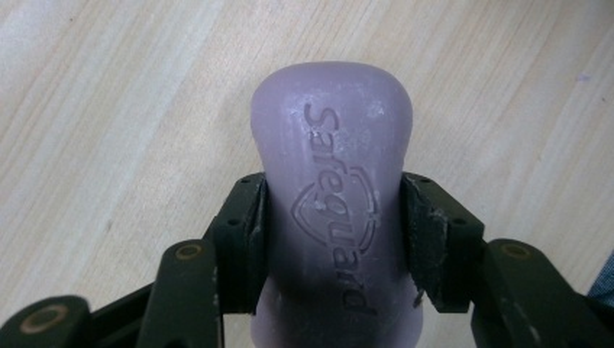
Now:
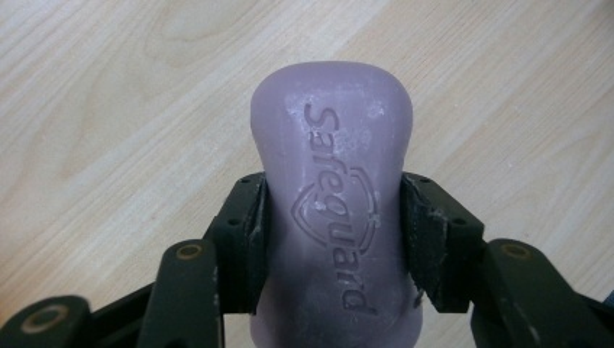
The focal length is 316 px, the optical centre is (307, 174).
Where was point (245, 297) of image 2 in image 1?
on the gripper
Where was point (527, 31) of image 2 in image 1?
[399, 34]
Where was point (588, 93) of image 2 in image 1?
[496, 95]
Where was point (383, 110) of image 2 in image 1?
moved
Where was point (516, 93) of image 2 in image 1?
hidden
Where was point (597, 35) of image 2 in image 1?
[491, 13]
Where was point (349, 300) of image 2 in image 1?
moved
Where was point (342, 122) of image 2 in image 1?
moved
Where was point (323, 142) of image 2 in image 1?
moved
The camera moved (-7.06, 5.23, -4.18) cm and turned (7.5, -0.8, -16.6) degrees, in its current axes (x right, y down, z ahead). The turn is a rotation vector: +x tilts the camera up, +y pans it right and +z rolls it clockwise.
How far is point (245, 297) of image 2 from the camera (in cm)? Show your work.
In image 1: it moves with the camera, so can't triangulate
Depth ≈ 7.2 cm
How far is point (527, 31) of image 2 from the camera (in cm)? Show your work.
In image 1: (399, 34)
Lens distortion: small
Corrected for the turn = (399, 34) rotated by (-7.5, 0.8, 16.6) degrees = (429, 111)
Parallax in x = 429 - 527 = -98 px
Pixels from centre = 429 - 307 = 122 px
Depth = (focal length · move right - pixels from centre · move ahead) / parallax = (316 · (-7.06) - 122 · (-4.18)) / (-98) = (-2230.96 - (-509.96)) / (-98) = -1721 / (-98) = 17.6 cm
